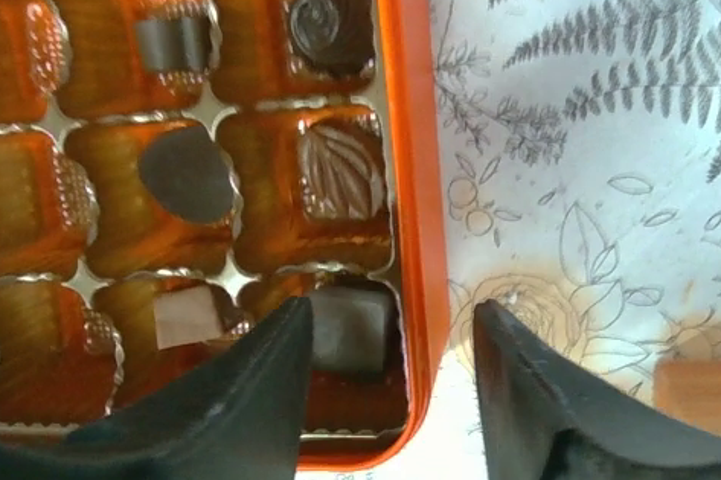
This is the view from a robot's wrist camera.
gripper advance to level with the dark square chocolate at column 351, row 323	2.2 centimetres
the dark square chocolate at column 351, row 323 left-right relation to gripper	left
